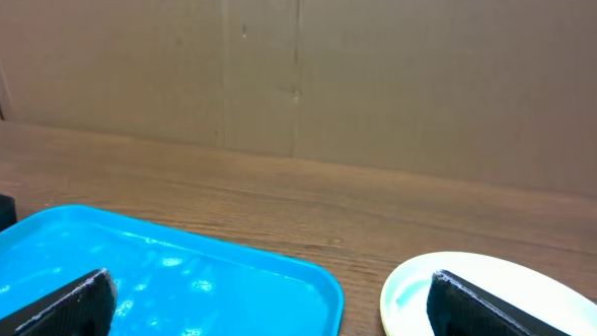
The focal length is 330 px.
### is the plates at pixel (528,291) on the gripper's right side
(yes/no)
yes

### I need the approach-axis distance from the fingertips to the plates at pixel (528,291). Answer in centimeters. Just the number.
16.4

